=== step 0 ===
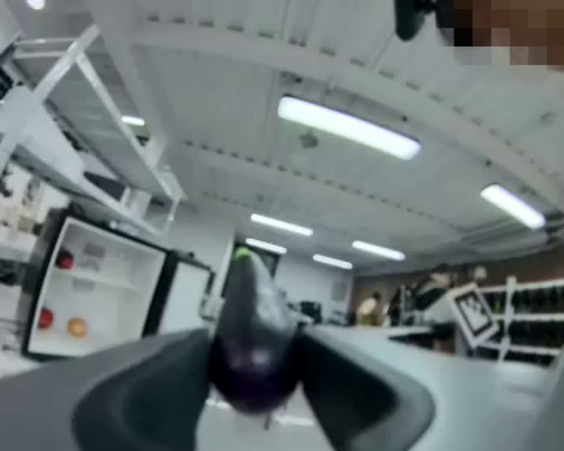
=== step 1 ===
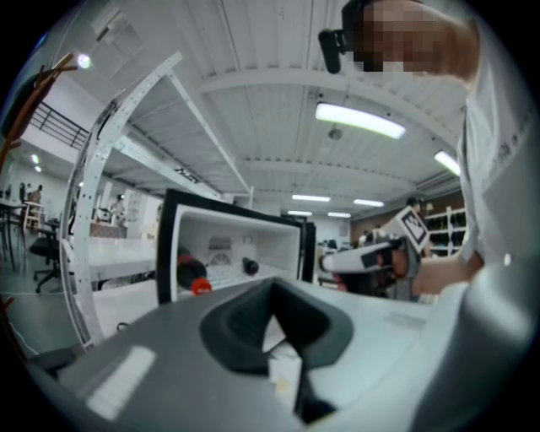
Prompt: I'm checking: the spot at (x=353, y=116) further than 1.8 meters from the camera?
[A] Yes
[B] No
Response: B

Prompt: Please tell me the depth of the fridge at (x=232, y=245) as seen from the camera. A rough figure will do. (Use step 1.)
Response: 0.5 meters.

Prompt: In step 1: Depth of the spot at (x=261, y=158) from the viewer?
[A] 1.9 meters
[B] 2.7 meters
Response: B

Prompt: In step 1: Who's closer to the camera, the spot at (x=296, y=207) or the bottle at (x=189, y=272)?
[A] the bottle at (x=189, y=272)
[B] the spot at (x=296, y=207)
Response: A

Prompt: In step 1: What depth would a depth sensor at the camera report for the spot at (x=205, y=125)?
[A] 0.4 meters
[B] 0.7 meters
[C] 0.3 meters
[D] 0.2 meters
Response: B

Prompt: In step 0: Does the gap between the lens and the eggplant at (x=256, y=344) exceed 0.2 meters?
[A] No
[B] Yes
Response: A

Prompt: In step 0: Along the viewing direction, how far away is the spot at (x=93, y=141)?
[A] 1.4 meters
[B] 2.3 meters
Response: A

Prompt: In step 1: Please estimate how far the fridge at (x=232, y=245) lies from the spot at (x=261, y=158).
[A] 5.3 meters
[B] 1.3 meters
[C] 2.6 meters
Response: C

